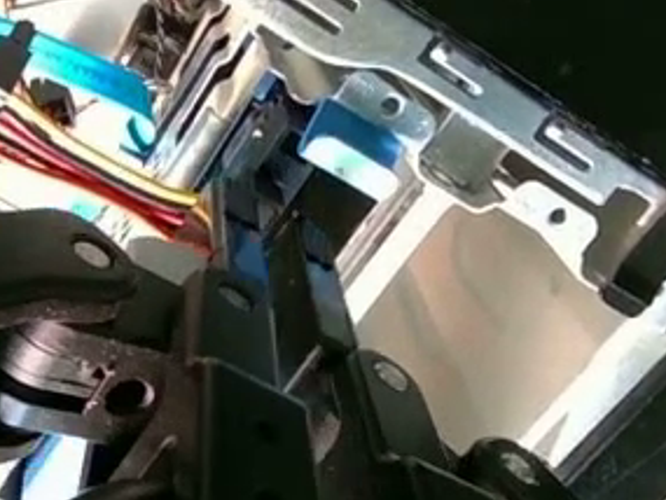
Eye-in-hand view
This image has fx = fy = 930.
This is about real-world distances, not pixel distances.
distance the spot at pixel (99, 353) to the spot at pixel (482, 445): 0.055 meters
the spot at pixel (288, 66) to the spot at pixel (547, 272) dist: 0.095 meters
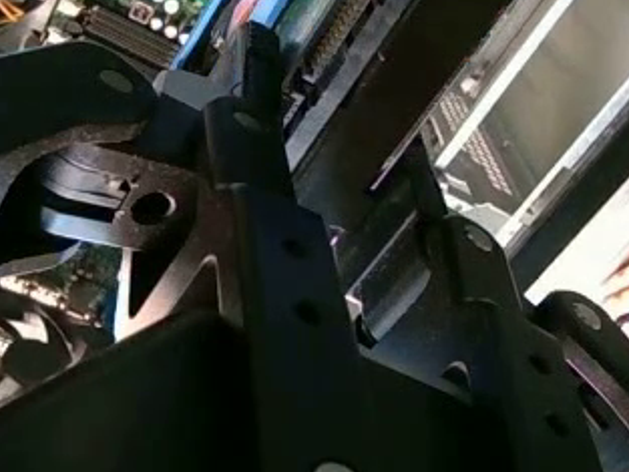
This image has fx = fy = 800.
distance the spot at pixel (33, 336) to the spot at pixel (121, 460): 0.450 meters
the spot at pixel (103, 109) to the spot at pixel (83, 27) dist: 0.358 meters
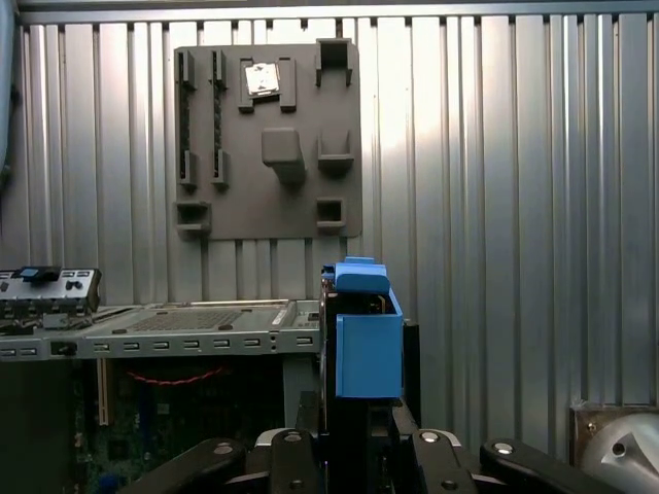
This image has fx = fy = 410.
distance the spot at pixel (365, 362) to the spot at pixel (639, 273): 0.496 meters
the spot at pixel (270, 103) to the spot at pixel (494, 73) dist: 0.260 meters
